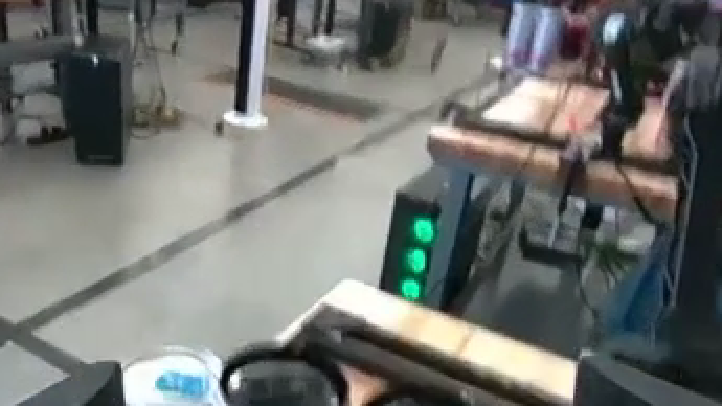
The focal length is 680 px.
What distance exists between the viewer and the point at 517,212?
2.858 m

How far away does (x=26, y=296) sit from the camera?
233.8 centimetres

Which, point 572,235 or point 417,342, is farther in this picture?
point 572,235

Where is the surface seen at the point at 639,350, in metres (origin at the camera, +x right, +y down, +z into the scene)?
(0.174, 0.094, 0.441)

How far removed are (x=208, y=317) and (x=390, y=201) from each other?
4.861 feet

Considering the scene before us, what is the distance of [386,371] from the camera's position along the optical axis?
0.777 metres

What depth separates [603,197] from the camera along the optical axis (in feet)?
5.338

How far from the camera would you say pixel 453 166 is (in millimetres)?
1781

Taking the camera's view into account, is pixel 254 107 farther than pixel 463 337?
Yes

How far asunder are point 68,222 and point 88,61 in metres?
0.996

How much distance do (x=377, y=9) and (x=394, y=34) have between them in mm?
252

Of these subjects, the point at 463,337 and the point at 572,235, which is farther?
the point at 572,235

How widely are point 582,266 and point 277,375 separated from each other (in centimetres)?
247.7

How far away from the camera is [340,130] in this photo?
15.311 ft

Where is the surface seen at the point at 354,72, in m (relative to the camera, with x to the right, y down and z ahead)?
(-0.074, -1.097, 5.951)

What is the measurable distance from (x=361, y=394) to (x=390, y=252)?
164.0 centimetres

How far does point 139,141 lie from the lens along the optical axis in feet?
13.132

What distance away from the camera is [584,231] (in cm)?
261.1

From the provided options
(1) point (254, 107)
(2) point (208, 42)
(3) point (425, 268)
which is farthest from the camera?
(2) point (208, 42)

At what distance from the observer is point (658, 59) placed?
167.8 cm

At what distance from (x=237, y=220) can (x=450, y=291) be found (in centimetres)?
134.8

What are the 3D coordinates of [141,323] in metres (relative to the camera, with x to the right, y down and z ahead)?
(-0.776, 0.422, 2.298)

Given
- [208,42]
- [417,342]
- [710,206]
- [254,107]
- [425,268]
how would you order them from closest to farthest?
[710,206]
[417,342]
[425,268]
[254,107]
[208,42]
